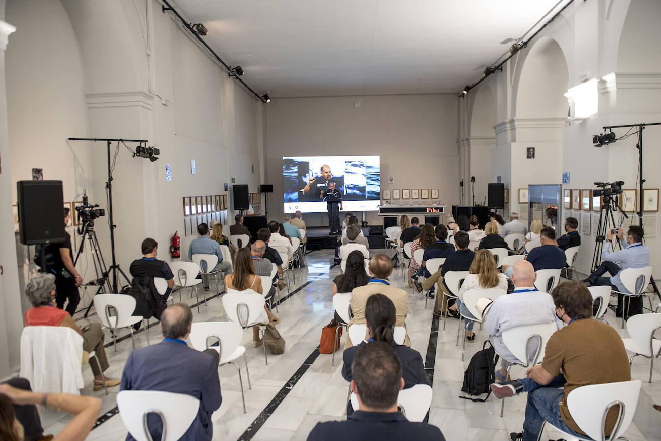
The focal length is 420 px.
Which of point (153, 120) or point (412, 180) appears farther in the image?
point (412, 180)

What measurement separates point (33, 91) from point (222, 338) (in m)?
4.70

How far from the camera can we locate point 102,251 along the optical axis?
7.00 metres

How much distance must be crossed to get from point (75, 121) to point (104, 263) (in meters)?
2.22

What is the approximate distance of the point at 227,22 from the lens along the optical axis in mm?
8402

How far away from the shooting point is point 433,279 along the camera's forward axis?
5681 millimetres

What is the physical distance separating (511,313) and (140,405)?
8.60 ft

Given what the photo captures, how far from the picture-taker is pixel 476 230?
326 inches

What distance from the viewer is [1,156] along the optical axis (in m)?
4.05

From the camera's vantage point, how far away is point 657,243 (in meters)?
6.86

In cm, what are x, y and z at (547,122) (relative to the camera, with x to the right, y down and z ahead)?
(571, -258, 1104)

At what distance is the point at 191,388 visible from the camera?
2.32m

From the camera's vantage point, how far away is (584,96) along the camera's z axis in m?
7.52

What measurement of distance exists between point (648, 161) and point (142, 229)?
827 centimetres

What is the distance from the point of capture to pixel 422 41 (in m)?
9.77

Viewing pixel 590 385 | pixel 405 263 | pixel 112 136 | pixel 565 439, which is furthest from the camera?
pixel 405 263

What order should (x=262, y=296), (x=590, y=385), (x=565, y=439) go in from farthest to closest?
(x=262, y=296), (x=565, y=439), (x=590, y=385)

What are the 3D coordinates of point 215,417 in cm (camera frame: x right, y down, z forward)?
(-92, 159, 344)

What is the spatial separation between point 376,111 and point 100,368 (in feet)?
46.1

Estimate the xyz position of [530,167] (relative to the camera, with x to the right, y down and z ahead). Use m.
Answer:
(5.35, -1.43, 11.28)

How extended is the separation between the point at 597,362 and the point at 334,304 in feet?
7.81

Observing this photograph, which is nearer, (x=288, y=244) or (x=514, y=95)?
(x=288, y=244)

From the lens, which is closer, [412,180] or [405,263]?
[405,263]
